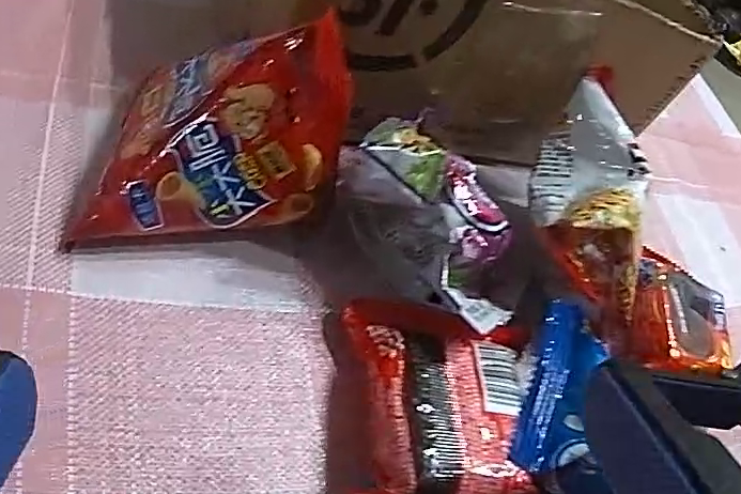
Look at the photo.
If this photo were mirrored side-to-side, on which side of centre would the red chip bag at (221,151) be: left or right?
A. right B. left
A. right
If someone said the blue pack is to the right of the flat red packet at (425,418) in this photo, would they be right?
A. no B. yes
B. yes
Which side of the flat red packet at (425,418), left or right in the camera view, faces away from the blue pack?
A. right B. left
B. left
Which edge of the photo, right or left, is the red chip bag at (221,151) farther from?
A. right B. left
A. right
